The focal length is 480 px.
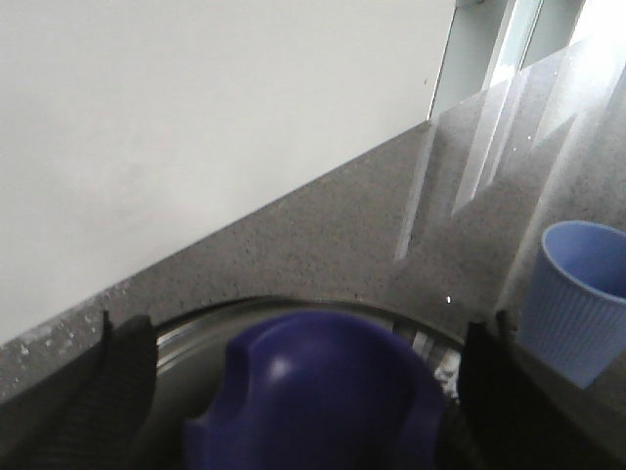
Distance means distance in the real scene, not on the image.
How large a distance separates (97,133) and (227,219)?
16.4 cm

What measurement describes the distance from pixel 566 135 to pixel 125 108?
65.8 cm

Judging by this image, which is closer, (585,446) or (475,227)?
(585,446)

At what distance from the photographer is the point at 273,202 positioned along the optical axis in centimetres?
50.8

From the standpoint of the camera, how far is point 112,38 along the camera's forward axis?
0.30 m

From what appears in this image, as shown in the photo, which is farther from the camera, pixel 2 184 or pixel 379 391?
pixel 2 184

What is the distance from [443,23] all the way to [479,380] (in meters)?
0.62

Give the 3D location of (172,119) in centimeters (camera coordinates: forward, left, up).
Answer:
(35.8, 10.4, 7.1)

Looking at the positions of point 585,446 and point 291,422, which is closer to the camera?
point 585,446

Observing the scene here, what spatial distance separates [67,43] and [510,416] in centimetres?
29.7

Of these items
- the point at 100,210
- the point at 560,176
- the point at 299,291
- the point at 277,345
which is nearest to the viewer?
the point at 277,345

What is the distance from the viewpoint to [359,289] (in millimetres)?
423

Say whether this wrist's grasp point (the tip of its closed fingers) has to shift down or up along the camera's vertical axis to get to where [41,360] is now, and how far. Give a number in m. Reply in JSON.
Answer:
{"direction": "down", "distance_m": 0.066}

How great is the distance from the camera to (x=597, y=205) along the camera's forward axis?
58.5 cm

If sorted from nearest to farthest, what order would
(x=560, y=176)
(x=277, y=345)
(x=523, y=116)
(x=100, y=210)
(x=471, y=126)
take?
(x=277, y=345) < (x=100, y=210) < (x=560, y=176) < (x=471, y=126) < (x=523, y=116)

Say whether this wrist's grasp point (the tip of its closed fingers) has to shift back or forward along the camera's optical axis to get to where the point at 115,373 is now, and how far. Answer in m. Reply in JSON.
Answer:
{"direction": "back", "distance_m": 0.027}

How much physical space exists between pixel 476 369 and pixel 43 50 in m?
0.28

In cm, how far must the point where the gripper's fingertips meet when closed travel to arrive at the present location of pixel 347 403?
1.7

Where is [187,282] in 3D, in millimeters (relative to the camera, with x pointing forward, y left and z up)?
(404, 106, -56)

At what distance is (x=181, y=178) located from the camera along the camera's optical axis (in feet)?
1.27

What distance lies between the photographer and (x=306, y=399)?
4.76 inches

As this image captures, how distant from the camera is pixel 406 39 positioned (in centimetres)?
58.0

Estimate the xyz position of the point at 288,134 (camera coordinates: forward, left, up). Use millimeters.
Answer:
(475, 25, 80)

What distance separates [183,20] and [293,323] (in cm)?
27.8

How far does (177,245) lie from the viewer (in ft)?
1.39

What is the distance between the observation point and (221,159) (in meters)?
0.41

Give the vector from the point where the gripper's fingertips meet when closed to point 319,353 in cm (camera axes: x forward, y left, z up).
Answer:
(1.2, -0.2, -0.4)
